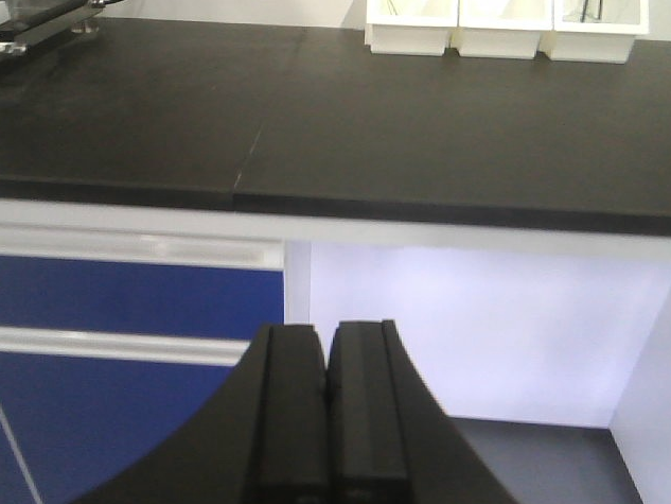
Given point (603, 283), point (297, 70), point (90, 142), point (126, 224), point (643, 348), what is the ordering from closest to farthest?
point (126, 224) < point (90, 142) < point (297, 70) < point (603, 283) < point (643, 348)

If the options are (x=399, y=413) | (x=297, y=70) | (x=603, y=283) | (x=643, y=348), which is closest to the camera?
(x=399, y=413)

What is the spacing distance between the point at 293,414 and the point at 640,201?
20.42 inches

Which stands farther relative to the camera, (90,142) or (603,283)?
(603,283)

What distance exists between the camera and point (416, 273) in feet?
3.153

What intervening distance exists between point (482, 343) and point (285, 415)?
39.46 inches

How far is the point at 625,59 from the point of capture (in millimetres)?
915

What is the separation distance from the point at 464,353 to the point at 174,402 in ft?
1.977

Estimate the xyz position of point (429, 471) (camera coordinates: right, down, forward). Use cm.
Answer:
(1.3, 3.0, 7.5)

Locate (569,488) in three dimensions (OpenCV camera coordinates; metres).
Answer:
(0.454, 0.458, 1.057)

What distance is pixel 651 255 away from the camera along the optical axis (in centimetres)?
49.0

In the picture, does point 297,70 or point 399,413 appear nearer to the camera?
point 399,413

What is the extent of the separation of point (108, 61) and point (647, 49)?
97.4 centimetres

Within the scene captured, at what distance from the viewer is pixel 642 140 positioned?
642mm

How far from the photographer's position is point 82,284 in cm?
57.9

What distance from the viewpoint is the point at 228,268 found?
1.820 feet

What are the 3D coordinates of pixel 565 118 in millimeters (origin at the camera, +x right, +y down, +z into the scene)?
(304, -177, 700)

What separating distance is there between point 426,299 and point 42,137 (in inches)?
26.86

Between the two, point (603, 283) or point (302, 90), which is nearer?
point (302, 90)

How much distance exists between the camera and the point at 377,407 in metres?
0.091

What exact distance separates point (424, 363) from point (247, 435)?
3.405ft

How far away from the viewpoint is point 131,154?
0.545 metres

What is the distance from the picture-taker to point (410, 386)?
96mm
